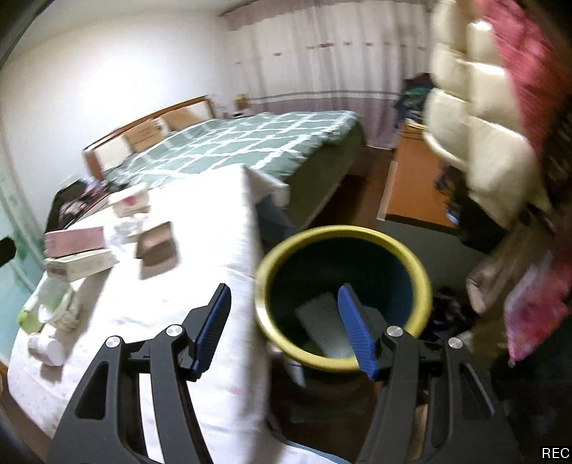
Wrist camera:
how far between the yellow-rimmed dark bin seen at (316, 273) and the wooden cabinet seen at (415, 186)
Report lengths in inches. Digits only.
21.8

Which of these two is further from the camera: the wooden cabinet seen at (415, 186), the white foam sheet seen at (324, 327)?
wooden cabinet

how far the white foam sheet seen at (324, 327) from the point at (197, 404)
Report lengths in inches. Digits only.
12.7

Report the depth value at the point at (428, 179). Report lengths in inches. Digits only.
27.4

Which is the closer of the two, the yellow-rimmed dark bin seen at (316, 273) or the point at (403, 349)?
point at (403, 349)

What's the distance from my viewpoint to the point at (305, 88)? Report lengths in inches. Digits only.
101.1

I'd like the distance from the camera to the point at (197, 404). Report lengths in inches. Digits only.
5.2

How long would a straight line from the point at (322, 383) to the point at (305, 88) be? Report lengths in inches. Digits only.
126.6

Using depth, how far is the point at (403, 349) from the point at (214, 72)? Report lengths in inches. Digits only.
147.9

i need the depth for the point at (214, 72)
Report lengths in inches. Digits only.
102.5

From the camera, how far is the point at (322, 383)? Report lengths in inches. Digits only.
14.7

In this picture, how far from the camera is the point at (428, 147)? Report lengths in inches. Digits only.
38.5

